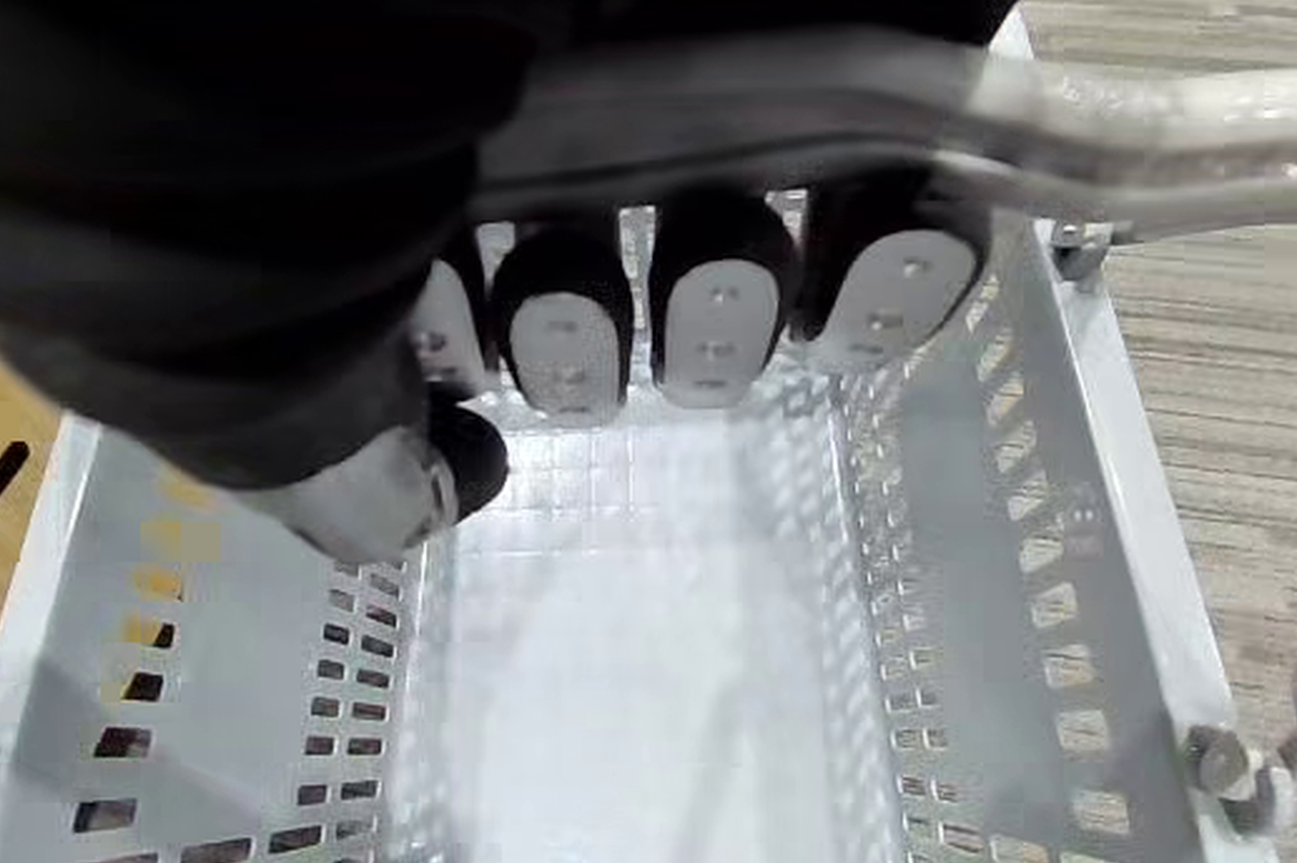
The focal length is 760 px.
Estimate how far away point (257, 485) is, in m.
0.077
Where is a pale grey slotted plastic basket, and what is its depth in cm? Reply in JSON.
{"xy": [796, 696], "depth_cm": 33.4}
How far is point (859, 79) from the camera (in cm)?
6.7
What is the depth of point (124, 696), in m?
0.189
